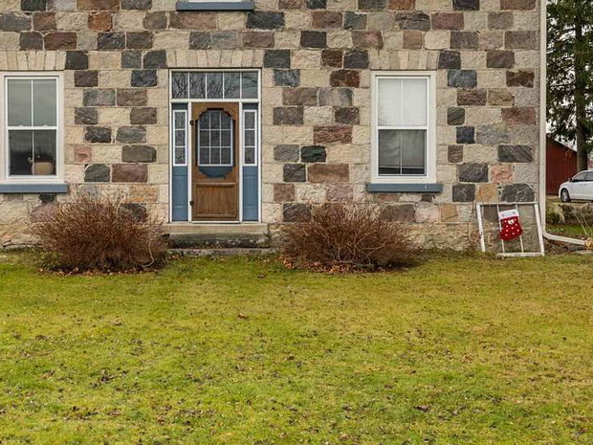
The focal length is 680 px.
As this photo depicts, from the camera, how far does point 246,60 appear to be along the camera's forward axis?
11.8 m

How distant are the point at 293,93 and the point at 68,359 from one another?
24.4 ft

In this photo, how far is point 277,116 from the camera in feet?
39.3

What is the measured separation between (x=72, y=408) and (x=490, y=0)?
1075 centimetres

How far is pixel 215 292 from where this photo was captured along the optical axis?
345 inches

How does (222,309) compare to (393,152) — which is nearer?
(222,309)

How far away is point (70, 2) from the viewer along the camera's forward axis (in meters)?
11.2

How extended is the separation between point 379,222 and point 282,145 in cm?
232

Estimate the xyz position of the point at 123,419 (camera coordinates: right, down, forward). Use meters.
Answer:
(-1.16, 1.29, 4.45)

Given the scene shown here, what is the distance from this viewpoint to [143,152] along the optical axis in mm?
11579

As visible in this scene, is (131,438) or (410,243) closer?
(131,438)

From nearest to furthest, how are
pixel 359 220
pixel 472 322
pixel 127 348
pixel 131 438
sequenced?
pixel 131 438, pixel 127 348, pixel 472 322, pixel 359 220

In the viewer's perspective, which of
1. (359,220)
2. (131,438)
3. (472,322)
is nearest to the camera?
(131,438)

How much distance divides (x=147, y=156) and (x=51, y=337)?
572 centimetres

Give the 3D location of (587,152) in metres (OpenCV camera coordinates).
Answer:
(13.05, -3.39, 33.91)

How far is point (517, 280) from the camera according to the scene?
1030 centimetres

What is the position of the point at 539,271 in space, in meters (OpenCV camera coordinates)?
(3.56, 0.68, 11.15)

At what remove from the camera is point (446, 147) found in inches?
498

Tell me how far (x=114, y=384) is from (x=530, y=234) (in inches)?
373

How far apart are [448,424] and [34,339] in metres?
3.78

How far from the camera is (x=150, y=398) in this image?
16.0 ft

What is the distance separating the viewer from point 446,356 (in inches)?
250

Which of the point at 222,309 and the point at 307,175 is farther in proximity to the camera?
the point at 307,175
